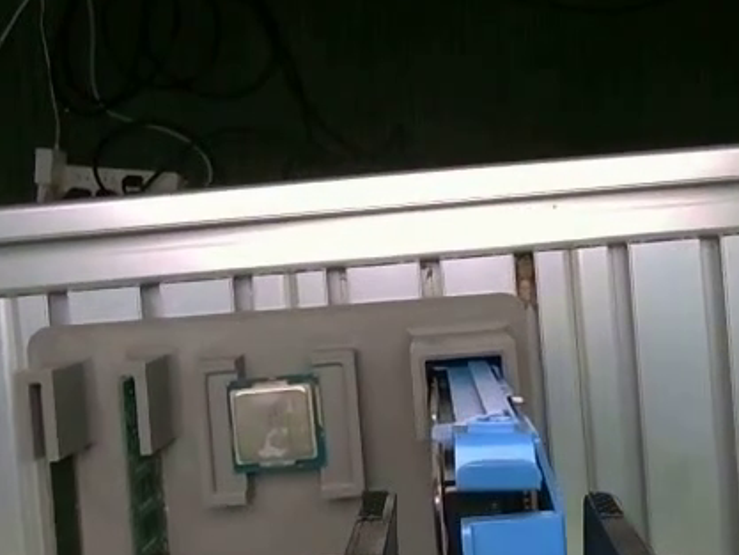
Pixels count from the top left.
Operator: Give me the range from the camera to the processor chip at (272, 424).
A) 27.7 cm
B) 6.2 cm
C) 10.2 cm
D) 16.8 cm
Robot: A)
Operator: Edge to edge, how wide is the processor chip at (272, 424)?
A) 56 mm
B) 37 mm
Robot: B)
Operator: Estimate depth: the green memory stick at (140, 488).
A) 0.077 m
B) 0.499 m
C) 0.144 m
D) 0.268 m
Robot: D)
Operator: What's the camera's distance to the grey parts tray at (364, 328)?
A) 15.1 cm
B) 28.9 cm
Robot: B)
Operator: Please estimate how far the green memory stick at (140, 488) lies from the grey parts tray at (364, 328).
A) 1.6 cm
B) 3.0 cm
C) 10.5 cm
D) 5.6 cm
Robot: C)
